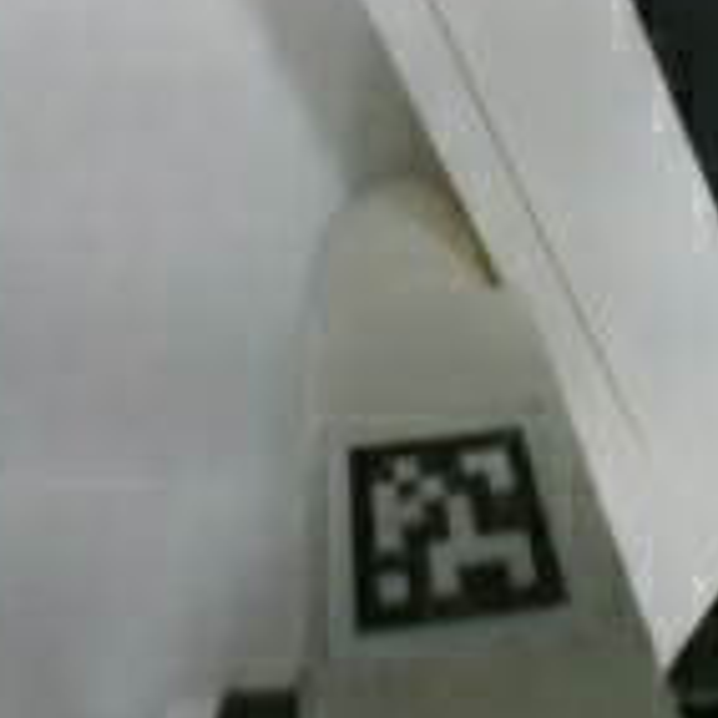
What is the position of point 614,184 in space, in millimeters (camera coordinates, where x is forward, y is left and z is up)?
(112, -36, 14)

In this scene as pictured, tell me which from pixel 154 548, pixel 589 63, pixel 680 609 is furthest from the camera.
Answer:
pixel 154 548

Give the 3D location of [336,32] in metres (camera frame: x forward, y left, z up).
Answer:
(0.130, 0.004, 0.030)

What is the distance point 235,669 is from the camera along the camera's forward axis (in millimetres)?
155

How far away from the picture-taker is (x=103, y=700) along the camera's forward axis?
0.155 m

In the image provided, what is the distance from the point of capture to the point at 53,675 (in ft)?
0.502

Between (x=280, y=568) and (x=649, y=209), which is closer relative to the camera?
(x=649, y=209)

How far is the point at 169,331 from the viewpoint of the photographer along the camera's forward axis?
140mm

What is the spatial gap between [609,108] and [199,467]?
0.079 metres

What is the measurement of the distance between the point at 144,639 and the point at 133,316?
0.036 metres

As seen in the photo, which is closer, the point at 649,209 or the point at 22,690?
the point at 649,209

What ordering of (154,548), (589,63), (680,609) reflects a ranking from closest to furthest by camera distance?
1. (589,63)
2. (680,609)
3. (154,548)

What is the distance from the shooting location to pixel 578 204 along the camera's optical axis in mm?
112

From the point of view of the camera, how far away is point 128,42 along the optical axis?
0.129 m

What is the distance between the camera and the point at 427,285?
0.117 m

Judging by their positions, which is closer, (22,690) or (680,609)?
(680,609)

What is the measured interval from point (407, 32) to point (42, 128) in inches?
2.45

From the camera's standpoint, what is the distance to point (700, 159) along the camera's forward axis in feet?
0.464

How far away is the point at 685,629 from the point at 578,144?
5.1cm

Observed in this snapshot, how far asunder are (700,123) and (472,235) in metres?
0.050

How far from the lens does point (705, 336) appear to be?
0.387ft

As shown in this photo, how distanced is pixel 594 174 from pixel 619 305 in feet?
0.041

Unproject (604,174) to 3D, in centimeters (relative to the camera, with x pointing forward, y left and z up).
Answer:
(11.1, -3.5, 1.5)
